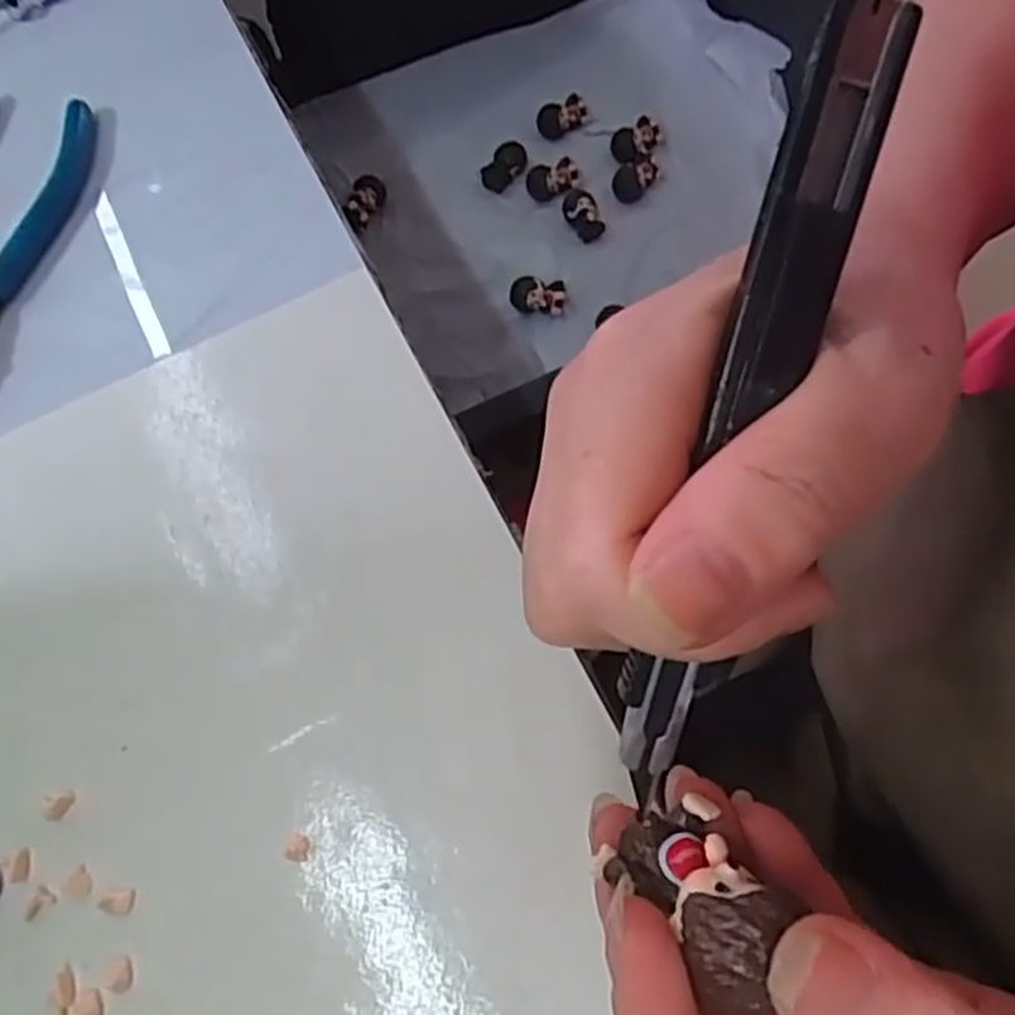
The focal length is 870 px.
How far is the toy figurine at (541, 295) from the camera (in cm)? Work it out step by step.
Opposite edges: (509, 295), (566, 295)
Real size ≈ 4.1 cm
Size in pixels = 566 - 509 = 57 px
Depth = focal length · real size / size in pixels = 870 · 4.1 / 57 = 62.6 cm
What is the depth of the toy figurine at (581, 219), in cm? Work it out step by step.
Opposite edges: (570, 189), (596, 240)
Real size ≈ 4.2 cm
Size in pixels = √((596 - 570)² + (240 - 189)²) = 57 px
Depth = focal length · real size / size in pixels = 870 · 4.2 / 57 = 64.1 cm
